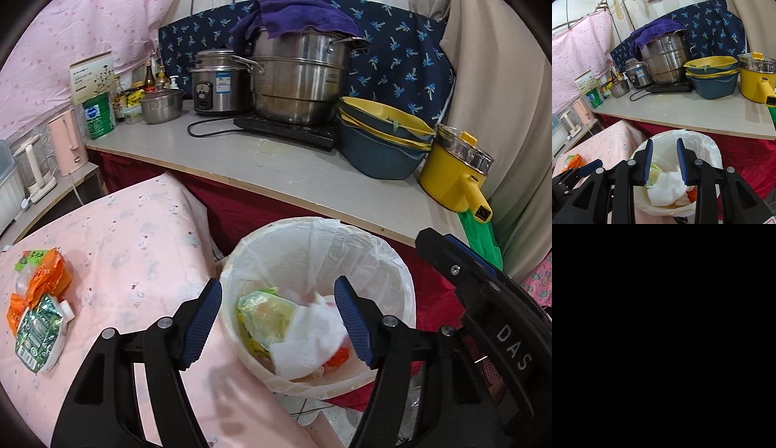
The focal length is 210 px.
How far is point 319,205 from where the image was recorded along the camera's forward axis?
331 mm

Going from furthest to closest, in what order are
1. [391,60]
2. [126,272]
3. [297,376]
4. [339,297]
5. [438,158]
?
1. [391,60]
2. [438,158]
3. [126,272]
4. [297,376]
5. [339,297]

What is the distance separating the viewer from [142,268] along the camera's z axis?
25.0 centimetres

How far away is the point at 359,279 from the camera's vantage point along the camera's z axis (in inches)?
12.64

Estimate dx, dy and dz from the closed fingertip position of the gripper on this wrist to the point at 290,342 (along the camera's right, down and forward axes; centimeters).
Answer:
(1.7, 11.3, 10.2)

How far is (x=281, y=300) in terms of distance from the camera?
0.865 feet

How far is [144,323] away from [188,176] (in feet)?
1.155

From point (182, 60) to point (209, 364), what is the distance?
1.292m

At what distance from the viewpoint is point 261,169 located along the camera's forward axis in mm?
401

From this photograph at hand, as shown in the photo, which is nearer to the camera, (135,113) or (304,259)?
(304,259)

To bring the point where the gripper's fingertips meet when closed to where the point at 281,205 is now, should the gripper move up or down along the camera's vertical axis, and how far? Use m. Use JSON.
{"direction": "up", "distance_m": 0.067}

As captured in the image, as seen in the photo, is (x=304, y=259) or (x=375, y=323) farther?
(x=304, y=259)

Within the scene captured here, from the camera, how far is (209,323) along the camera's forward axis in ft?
0.297

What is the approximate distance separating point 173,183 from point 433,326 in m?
0.851

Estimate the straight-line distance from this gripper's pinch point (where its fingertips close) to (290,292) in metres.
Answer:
0.312

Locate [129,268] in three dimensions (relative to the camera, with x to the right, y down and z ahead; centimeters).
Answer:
(-21.2, 6.4, 24.7)

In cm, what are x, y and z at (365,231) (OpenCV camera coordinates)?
(14.2, 1.2, 32.2)

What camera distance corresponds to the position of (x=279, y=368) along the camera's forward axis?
213 mm

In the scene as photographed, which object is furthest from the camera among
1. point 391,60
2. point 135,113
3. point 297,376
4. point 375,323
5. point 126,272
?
point 135,113

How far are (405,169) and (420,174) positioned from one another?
0.285 ft

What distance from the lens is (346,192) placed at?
14.43 inches

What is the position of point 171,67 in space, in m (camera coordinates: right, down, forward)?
(-0.591, -0.882, 0.839)

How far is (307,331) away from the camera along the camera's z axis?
0.241m

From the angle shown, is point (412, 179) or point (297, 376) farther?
point (412, 179)

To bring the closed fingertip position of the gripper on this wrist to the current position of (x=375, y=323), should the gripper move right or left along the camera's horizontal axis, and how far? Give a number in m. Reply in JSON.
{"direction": "right", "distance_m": 0.040}

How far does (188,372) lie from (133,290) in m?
0.131

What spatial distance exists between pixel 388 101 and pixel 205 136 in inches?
24.33
